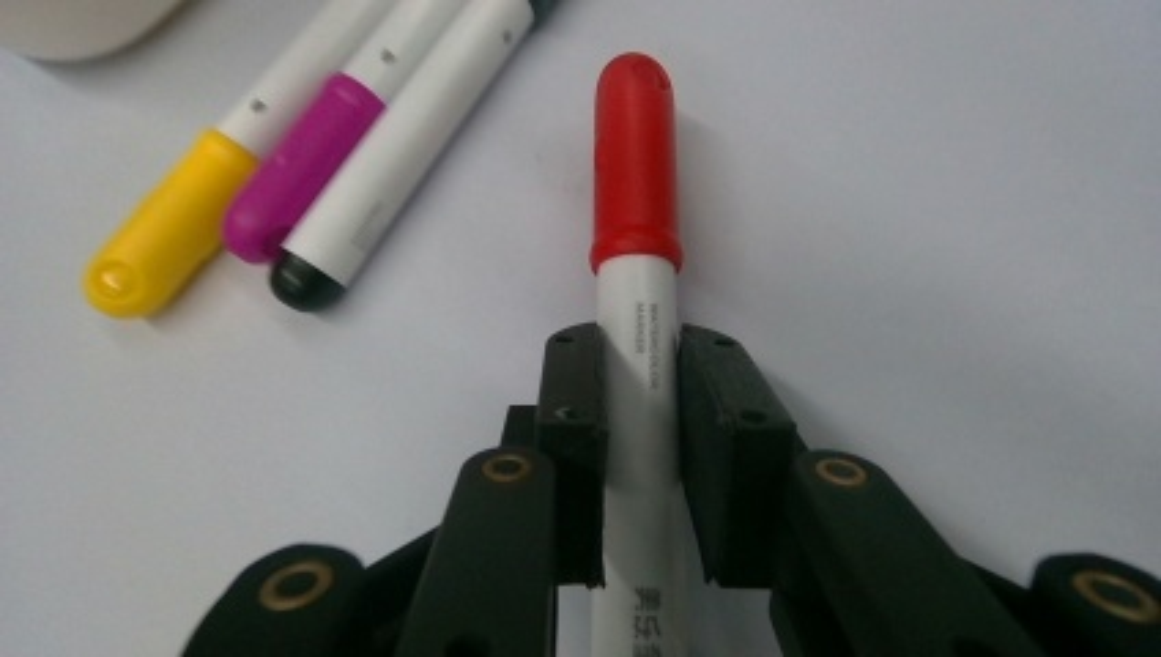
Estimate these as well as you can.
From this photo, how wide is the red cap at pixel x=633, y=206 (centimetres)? 1.4 centimetres
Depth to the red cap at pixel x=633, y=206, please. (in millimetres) 98 millimetres
